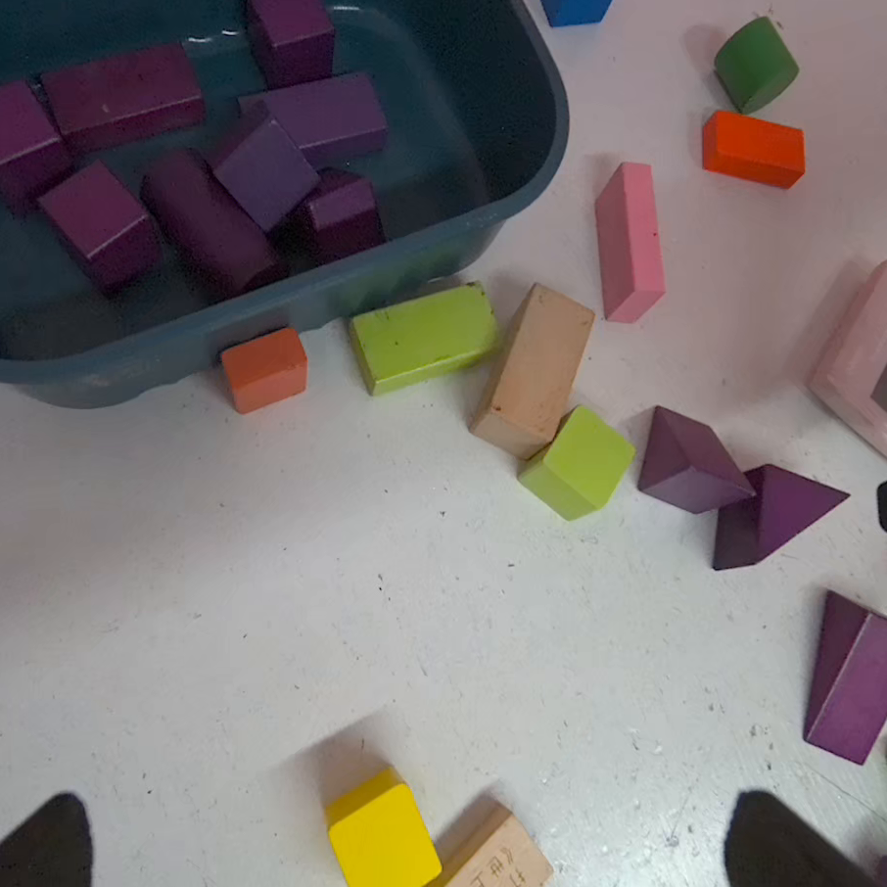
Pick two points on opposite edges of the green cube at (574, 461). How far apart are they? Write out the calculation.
Real span ≈ 3.0 cm
Edge pixels: (551, 442), (613, 493)
Apparent span = √((613 - 551)² + (493 - 442)²) = 80 px
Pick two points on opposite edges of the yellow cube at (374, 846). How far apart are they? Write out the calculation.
Real span ≈ 2.9 cm
Edge pixels: (338, 863), (424, 825)
Apparent span = √((424 - 338)² + (863 - 825)²) = 94 px
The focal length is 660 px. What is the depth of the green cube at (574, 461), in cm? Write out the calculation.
Distance from the camera = focal length · real span / apparent span = 660 · 3.0 / 80 = 24.8 cm
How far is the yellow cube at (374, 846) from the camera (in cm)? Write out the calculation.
Distance from the camera = focal length · real span / apparent span = 660 · 2.9 / 94 = 20.4 cm
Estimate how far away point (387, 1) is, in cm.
31.1
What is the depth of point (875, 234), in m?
0.346
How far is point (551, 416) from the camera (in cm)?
25.7
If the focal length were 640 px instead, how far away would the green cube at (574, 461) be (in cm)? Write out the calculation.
Distance from the camera = focal length · real span / apparent span = 640 · 3.0 / 80 = 24.0 cm
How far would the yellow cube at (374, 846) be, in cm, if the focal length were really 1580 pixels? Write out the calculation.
Distance from the camera = focal length · real span / apparent span = 1580 · 2.9 / 94 = 48.7 cm
